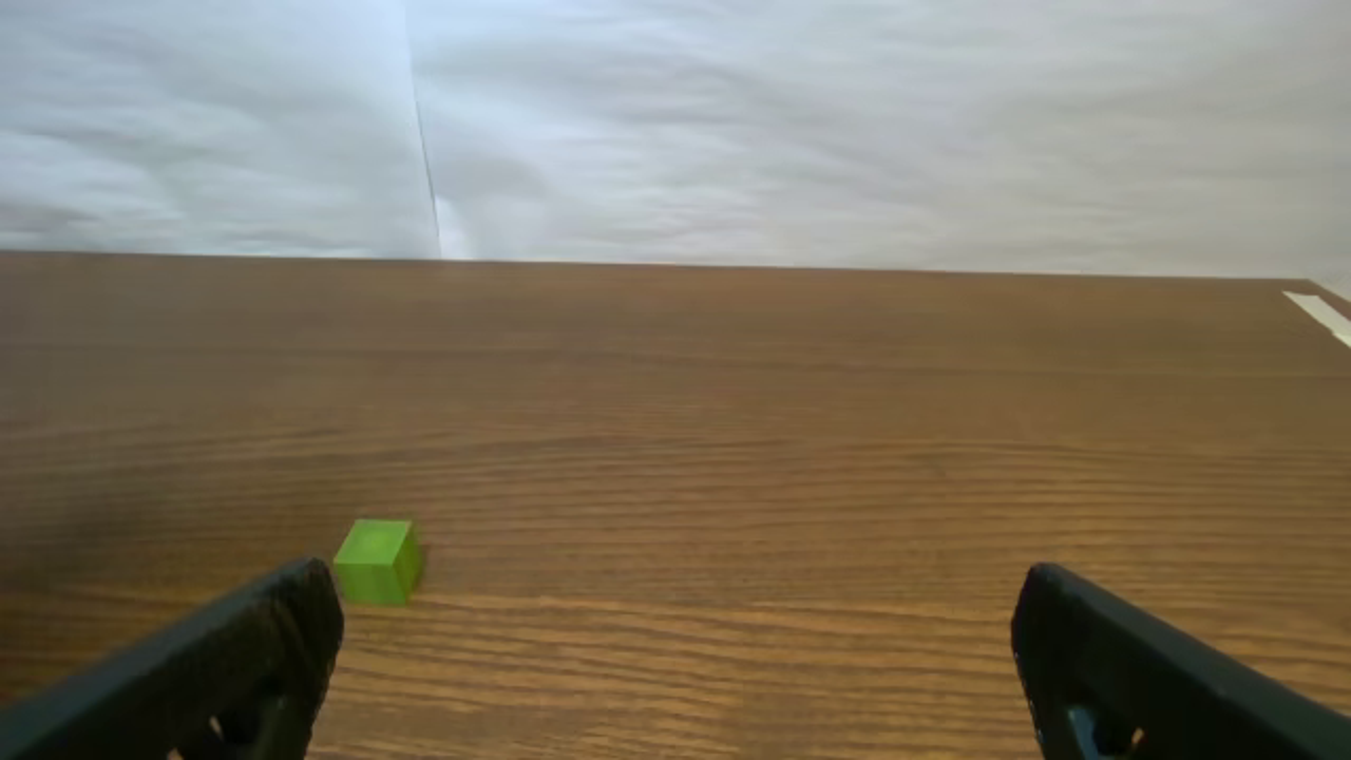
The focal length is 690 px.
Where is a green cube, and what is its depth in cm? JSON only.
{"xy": [376, 562], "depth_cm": 30.2}
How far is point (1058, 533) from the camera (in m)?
0.357
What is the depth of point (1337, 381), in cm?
49.1
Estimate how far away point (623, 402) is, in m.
0.453
